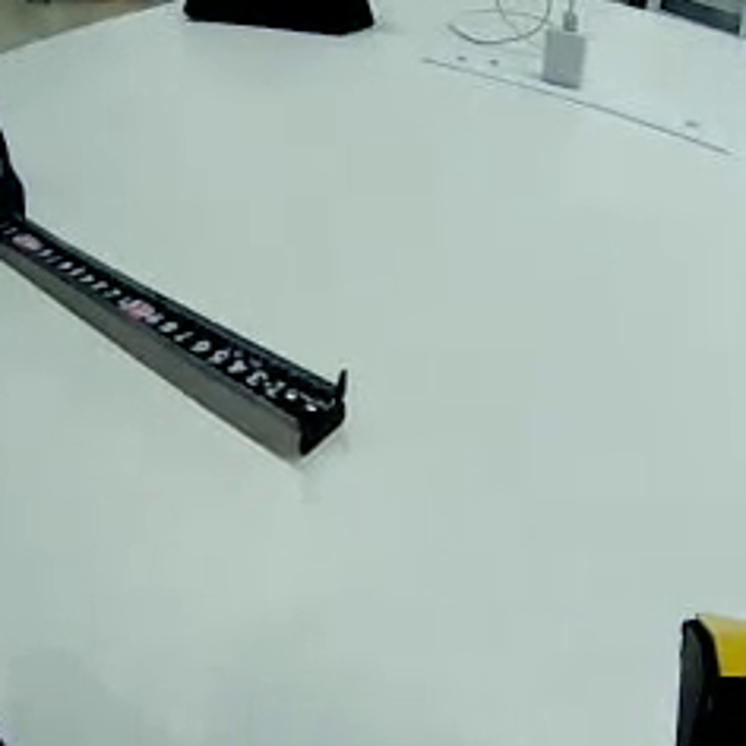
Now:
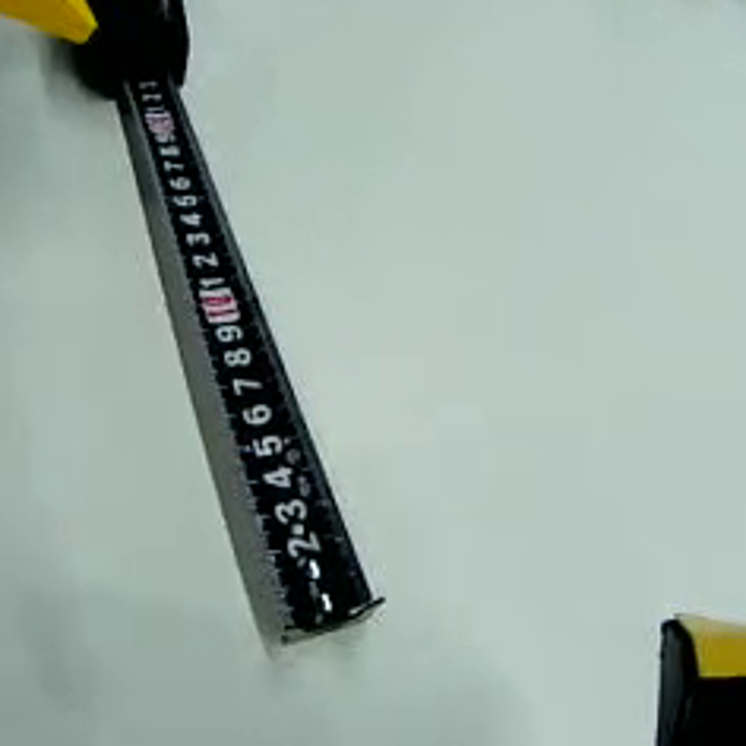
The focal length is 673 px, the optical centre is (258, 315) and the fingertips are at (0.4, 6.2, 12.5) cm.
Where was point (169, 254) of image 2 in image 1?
[83, 304]
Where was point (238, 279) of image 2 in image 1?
[144, 294]
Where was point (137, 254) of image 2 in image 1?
[55, 326]
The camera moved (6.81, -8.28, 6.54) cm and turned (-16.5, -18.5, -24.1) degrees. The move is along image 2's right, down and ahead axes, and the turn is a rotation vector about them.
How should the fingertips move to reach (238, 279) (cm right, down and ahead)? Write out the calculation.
In image 1: (144, 294)
Lens distortion: small
Without the rotation = (144, 294) rotated by (16.5, 18.5, 24.1) degrees = (421, 95)
Disparity in y = 95 - 279 = -184 px
Pixels from centre = 95 - 315 = -220 px
Depth = (focal length * move down - pixels from centre * move ahead) / disparity = (673 * (-8.28) - (-220) * 6.54) / (-184) = (-5572.44 - (-1438.8)) / (-184) = -4133.64 / (-184) = 22.5 cm
Right of the camera = (x - centre x) * depth / focal length = (238 - 258) * 22.5 / 673 = -0.7 cm
Down from the camera = (y - centre y) * depth / focal length = (279 - 315) * 22.5 / 673 = -1.2 cm
From the fingertips = (right, down, depth) - fingertips = (-0.7, -1.2, 22.5) - (0.4, 6.2, 12.5) = (-1.1, -7.4, 10.0) cm
If I closed now, would that point be between the fingertips? no
